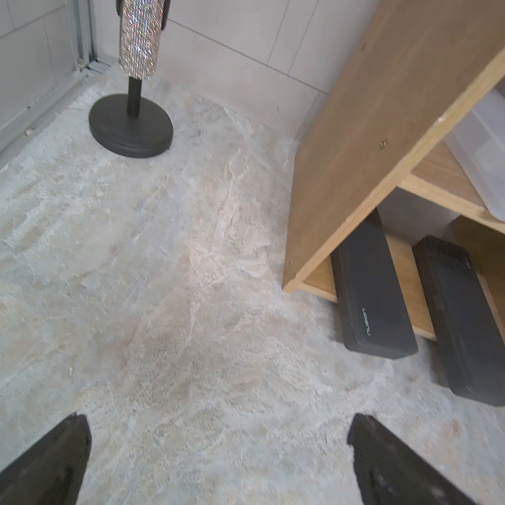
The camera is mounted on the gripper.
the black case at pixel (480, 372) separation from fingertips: 34 centimetres
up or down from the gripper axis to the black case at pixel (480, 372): down
